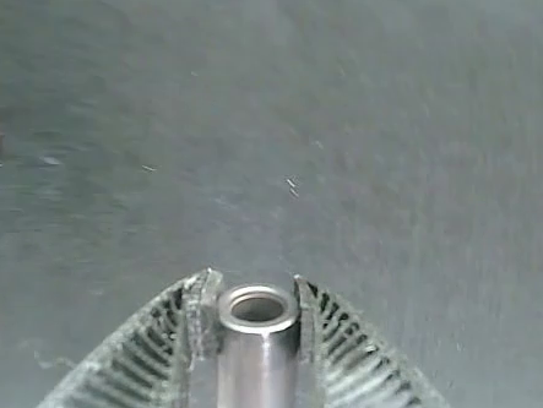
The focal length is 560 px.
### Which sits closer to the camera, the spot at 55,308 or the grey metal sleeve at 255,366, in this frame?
Pretty sure it's the grey metal sleeve at 255,366.

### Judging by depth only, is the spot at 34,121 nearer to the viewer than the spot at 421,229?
yes

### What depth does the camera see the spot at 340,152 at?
Estimated at 0.252 metres.

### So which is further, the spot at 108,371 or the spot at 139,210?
It would be the spot at 139,210.

